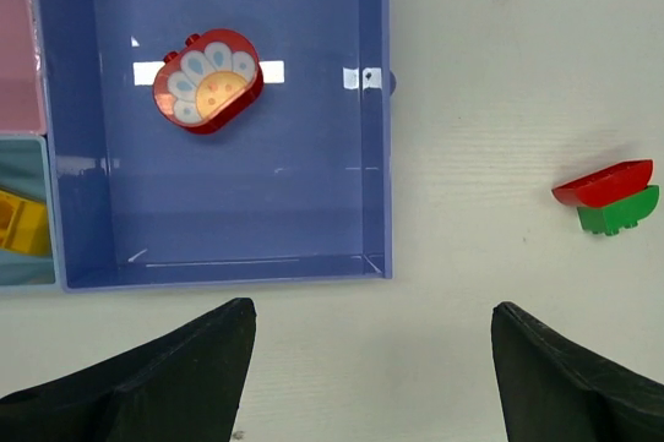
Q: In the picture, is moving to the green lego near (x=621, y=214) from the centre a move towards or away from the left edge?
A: Away from.
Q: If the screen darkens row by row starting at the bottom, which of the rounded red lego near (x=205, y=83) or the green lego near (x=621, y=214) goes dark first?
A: The green lego.
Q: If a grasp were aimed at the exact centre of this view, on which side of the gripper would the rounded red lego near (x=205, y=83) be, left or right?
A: Left.
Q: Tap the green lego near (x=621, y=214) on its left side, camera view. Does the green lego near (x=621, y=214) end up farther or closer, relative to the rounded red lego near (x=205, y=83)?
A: Farther.
